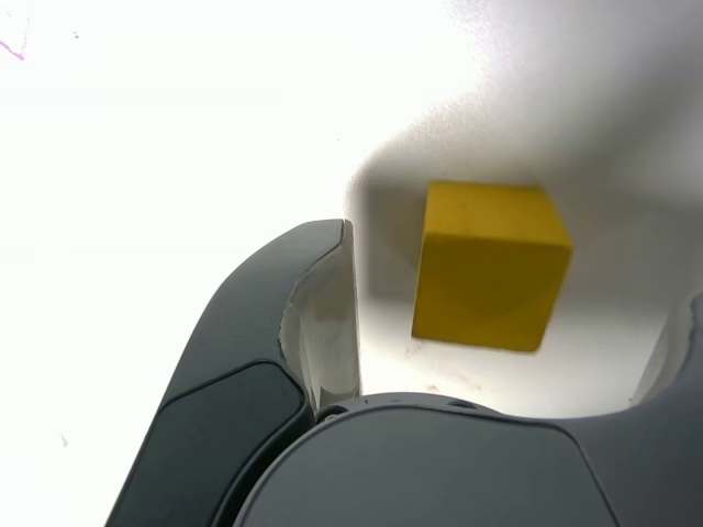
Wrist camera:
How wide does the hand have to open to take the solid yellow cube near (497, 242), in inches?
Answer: Approximately 1.6 inches.
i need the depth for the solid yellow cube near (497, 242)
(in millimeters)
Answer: It's roughly 118 millimeters from the lens.
